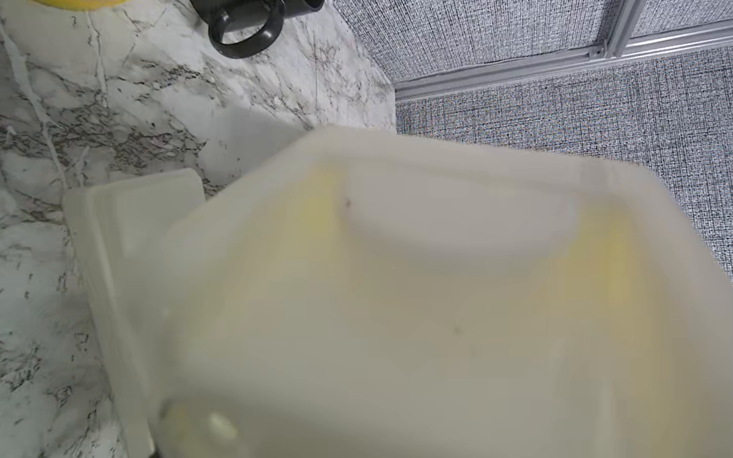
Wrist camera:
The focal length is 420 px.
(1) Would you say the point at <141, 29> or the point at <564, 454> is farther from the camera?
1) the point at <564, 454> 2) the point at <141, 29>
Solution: 2
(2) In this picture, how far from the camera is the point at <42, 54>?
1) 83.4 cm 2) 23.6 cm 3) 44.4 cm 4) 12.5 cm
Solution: 2
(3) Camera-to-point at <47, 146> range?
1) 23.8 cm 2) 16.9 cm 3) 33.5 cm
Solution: 1
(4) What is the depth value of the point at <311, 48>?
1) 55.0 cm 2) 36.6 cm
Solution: 1
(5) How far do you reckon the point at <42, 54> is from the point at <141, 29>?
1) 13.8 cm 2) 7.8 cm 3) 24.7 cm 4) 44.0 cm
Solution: 2
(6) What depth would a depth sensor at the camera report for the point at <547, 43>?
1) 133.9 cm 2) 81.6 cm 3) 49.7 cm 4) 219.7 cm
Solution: 2
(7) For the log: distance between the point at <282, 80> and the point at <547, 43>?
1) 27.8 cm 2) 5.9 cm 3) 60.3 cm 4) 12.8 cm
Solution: 3
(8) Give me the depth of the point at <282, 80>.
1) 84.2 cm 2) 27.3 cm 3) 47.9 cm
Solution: 3
